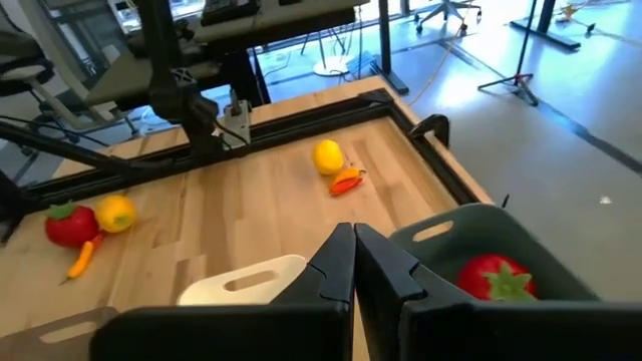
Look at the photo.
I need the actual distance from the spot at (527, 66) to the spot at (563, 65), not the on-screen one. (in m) 0.24
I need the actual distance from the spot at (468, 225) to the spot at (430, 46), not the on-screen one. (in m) 3.15
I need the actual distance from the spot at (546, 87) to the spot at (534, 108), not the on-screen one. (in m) 0.31
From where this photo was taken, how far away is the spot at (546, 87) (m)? 2.26
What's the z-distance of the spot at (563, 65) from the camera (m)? 2.44
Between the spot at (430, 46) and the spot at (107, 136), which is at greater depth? spot at (430, 46)
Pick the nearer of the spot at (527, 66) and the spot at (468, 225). spot at (468, 225)
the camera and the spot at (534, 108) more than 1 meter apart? Yes.
